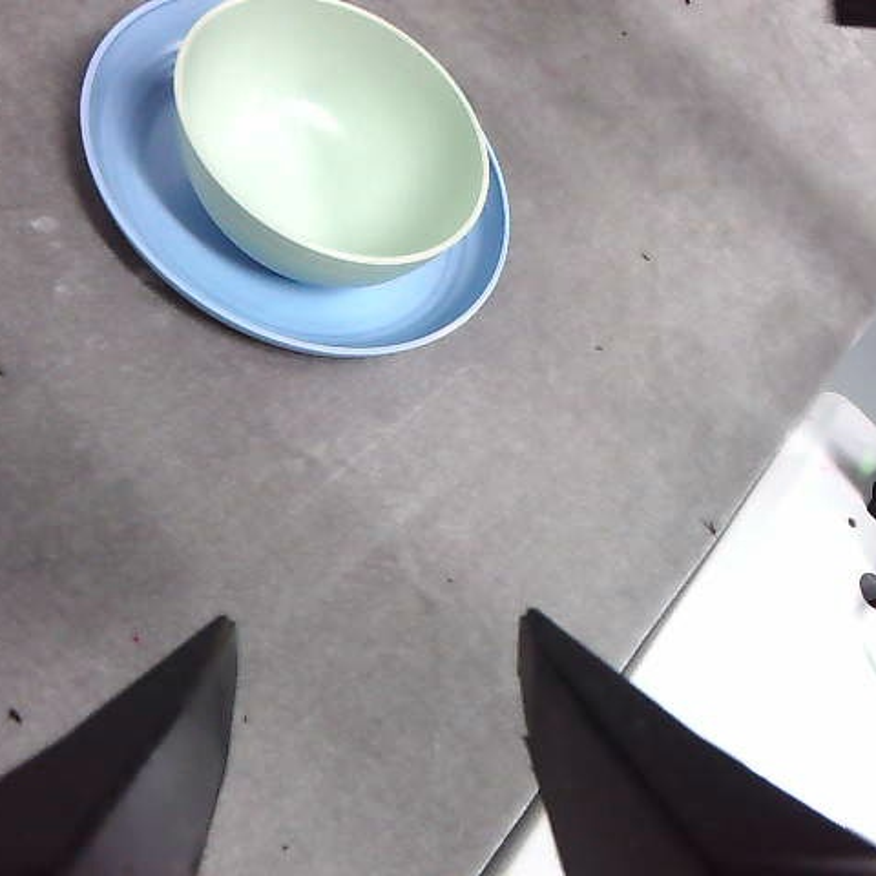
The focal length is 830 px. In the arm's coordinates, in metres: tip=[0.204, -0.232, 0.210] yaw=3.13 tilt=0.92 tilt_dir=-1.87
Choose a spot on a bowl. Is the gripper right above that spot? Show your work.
Bowl: at (329, 137)
Spot straight below the gripper: (192, 787)
Error right in the image ≈ 0.034 m
Error up in the image ≈ 0.297 m
Image right, in the arm's axes = (cos(yaw), sin(yaw)) = (cos(3.13), sin(3.13)) = (-1.000, 0.012)
Image up, in the arm's axes = (-sin(yaw), cos(yaw)) = (-0.012, -1.000)
Move = error right · image right + error up · image up = 0.034 · (-1.000, 0.012) + 0.297 · (-0.012, -1.000) = (-0.038, -0.297) m
Target = tip + move = (0.204, -0.232) + (-0.038, -0.297) = (0.166, -0.529) m
Distance to move = √((-0.038)² + (-0.297)²) = 0.299 m
Lined up (within 0.02 m)? 0.299 ≥ 0.02, so no
